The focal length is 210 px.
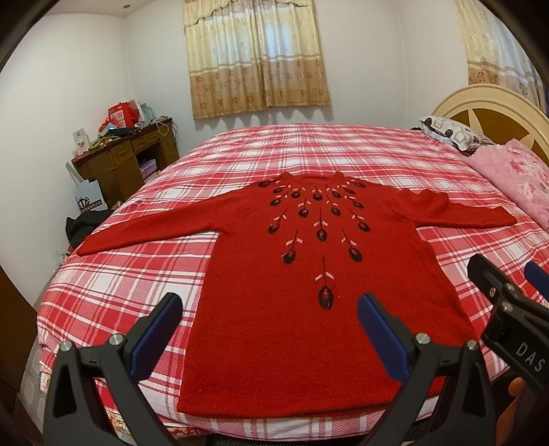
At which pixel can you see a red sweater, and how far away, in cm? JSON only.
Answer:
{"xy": [309, 292], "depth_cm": 25.0}

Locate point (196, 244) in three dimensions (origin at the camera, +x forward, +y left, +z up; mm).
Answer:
(353, 124, -18)

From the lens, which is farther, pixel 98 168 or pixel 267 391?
pixel 98 168

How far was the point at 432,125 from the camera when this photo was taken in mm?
924

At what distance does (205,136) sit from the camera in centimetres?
213.7

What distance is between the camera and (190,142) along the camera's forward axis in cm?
218.6

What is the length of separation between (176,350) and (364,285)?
0.245 metres

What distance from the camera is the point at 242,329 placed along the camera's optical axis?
221 millimetres

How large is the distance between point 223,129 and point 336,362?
236.6 cm

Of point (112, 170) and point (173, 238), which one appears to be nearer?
point (173, 238)

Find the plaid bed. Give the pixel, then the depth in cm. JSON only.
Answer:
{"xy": [137, 274], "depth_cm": 29.8}

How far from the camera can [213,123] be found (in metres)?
2.046

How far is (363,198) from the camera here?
16.34 inches

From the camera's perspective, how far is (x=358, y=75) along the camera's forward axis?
1.537 metres

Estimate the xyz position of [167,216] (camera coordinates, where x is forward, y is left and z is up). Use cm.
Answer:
(42.5, 21.9, 4.0)

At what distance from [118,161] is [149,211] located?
136.3 cm

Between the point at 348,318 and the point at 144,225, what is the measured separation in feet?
1.404

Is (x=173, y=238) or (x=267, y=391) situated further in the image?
(x=173, y=238)

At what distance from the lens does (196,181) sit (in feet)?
1.917
